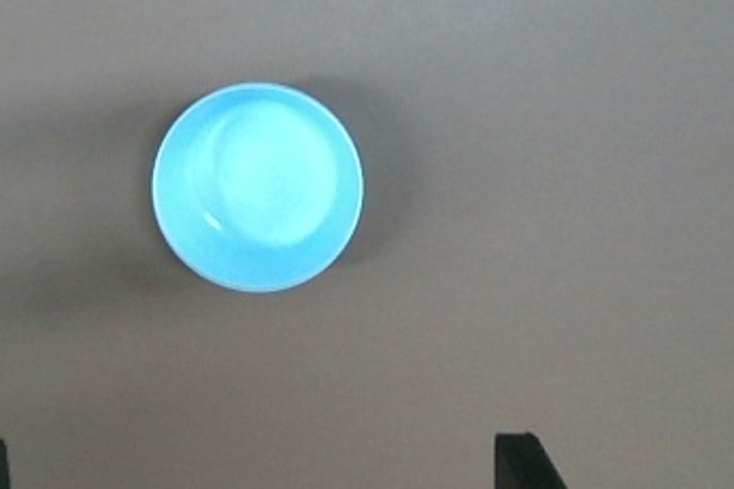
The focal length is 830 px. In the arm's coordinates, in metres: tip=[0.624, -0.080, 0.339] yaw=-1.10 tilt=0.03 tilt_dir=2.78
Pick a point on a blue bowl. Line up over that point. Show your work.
Blue bowl: pixel (256, 179)
Where the gripper would land: (297, 172)
Offset right in the picture ≈ -0.026 m
Offset up in the picture ≈ -0.005 m
Picture right, in the arm's axes = (cos(yaw), sin(yaw)) = (cos(-1.10), sin(-1.10)) = (0.454, -0.891)
Picture up, in the arm's axes = (-sin(yaw), cos(yaw)) = (0.891, 0.454)
Move = offset right × picture right + offset up × picture up = -0.026 × (0.454, -0.891) + (-0.005) × (0.891, 0.454) = (-0.016, 0.021) m
Target = tip + move = (0.624, -0.080) + (-0.016, 0.021) = (0.608, -0.059) m
Distance to move = √((-0.016)² + 0.021²) = 0.026 m
Lined up already (within 0.02 m)? 0.026 ≥ 0.02, so no
